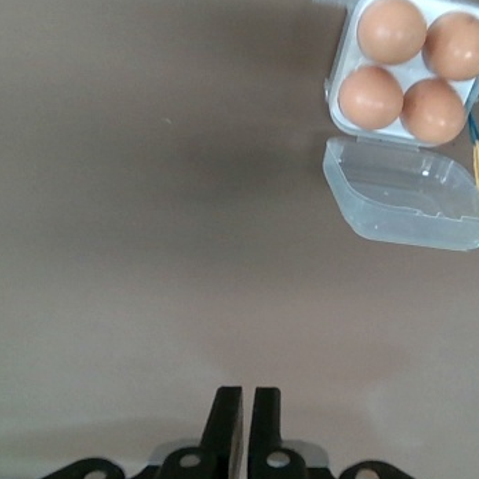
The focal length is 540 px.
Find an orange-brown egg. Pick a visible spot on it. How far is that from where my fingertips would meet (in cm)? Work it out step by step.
Where the fingertips would meet: pixel (248, 419), depth ~ 16.4 cm
Orange-brown egg: pixel (370, 94), depth ~ 35.2 cm
Forward = object depth - fingertip depth = 35.2 - 16.4 = 18.8 cm
Right of the fingertips ~ 6.9 cm
Down from the fingertips ~ -14.4 cm
Straight-line distance = sqrt(forward**2 + right**2 + down**2) = sqrt(18.8**2 + 6.9**2 + (-14.4)**2) = 24.7 cm
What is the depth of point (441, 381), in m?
0.607
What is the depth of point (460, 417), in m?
0.652
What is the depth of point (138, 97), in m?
0.387
